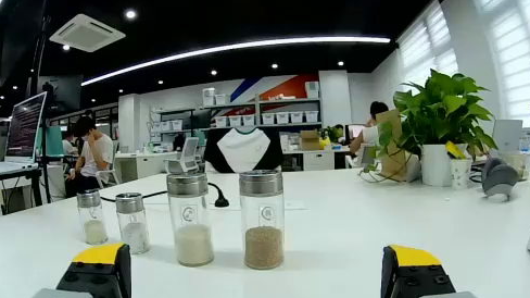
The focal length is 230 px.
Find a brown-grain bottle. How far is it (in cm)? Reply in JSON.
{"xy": [262, 218], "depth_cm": 25.9}
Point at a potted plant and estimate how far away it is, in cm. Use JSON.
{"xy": [443, 128], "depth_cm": 46.5}
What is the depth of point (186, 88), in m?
5.497
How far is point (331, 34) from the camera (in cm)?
370.3
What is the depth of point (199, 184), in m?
0.270
